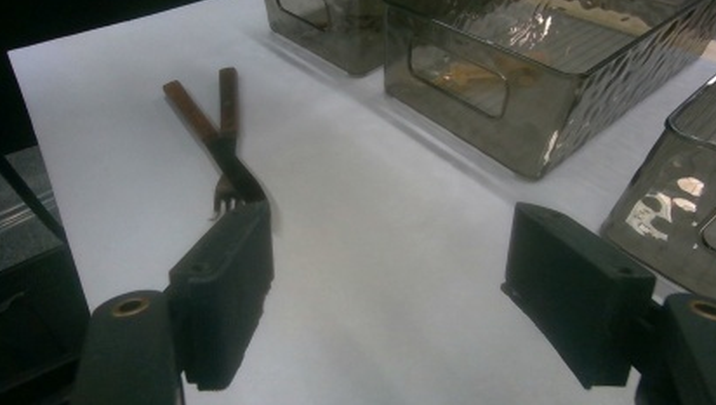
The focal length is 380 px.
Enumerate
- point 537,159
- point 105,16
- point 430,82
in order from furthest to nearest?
1. point 105,16
2. point 430,82
3. point 537,159

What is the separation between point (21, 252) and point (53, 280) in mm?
950

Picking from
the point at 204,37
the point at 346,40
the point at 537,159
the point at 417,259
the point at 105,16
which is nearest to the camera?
the point at 417,259

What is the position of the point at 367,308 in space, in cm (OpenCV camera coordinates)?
(0.5, 5.4, 19.3)

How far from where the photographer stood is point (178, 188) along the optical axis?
0.256 meters

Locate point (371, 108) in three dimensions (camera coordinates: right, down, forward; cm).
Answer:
(1.1, -7.7, 30.9)

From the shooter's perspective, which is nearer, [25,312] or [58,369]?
[58,369]

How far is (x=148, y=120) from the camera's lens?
31.1 cm

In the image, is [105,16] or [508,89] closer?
[508,89]

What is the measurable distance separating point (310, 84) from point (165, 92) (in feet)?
0.419

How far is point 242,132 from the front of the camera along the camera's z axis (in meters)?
0.294

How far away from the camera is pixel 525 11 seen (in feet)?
1.290

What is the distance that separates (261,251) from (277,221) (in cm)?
14.7

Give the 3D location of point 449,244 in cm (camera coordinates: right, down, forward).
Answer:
(5.2, 2.4, 21.6)

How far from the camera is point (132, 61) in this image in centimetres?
38.0

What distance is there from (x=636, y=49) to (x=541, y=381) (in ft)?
0.625

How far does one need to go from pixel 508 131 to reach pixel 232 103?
0.219m

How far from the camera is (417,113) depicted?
30.0cm

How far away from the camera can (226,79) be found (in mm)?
344

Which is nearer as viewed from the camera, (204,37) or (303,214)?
(303,214)

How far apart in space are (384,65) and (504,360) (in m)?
0.228

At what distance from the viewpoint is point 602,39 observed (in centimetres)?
36.6

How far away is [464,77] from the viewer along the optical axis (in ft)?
1.026
